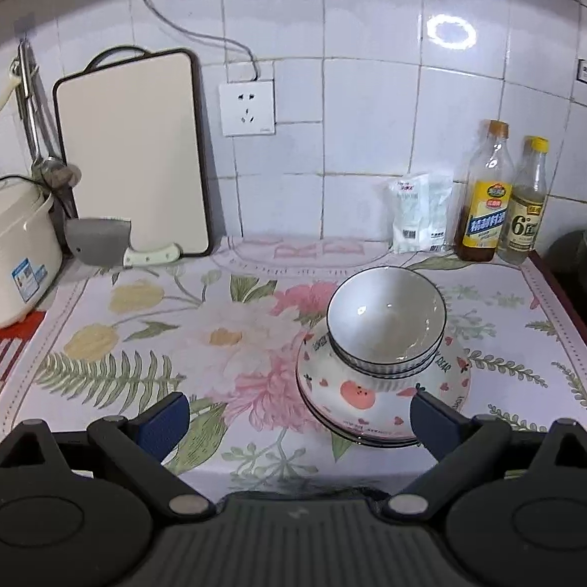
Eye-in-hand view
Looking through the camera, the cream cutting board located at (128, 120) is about 51.5 cm away.
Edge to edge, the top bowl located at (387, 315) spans 11.9 cm.
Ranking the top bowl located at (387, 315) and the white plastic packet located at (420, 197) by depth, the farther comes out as the white plastic packet.
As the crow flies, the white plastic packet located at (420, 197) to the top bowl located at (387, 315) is 30.5 cm.
